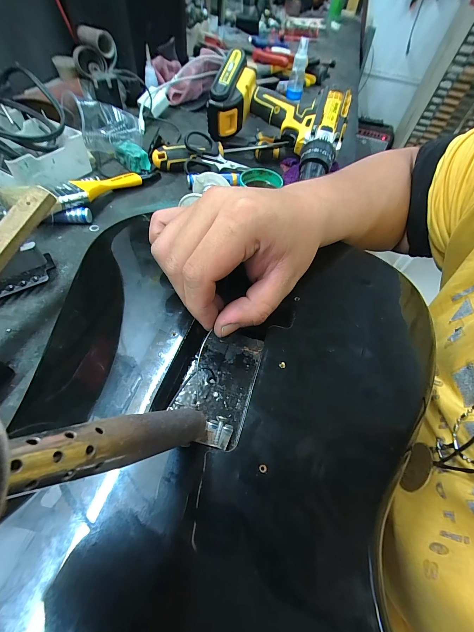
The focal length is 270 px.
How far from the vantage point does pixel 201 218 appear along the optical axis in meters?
0.172

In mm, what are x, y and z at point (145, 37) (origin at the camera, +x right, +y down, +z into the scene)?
(-163, -500, 480)

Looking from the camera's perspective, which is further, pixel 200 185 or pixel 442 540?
pixel 200 185

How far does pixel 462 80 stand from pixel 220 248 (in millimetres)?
2397

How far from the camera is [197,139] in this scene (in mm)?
398

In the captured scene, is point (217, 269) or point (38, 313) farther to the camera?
point (38, 313)

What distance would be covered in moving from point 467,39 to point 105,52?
2.102 m

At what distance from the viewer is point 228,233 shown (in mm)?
156

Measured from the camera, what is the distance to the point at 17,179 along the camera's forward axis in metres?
0.320

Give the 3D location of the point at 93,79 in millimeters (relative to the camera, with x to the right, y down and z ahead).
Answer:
(-213, -351, 398)

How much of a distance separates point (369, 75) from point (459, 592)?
8.643 ft

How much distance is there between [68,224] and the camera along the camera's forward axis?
1.060ft

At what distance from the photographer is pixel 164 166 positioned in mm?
408

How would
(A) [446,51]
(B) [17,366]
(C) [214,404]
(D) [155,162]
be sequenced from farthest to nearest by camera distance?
1. (A) [446,51]
2. (D) [155,162]
3. (B) [17,366]
4. (C) [214,404]

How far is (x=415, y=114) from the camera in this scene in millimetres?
1755

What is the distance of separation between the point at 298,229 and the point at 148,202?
26.7 cm

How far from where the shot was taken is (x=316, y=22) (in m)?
1.397

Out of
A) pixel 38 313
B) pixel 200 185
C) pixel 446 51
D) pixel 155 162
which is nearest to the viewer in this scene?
pixel 38 313

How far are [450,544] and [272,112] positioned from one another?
536 millimetres

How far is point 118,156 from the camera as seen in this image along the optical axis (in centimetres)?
41.2

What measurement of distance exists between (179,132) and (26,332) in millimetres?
454

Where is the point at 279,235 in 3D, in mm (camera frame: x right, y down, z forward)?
(27, -51, 169)

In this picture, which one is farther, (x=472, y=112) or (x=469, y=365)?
(x=472, y=112)
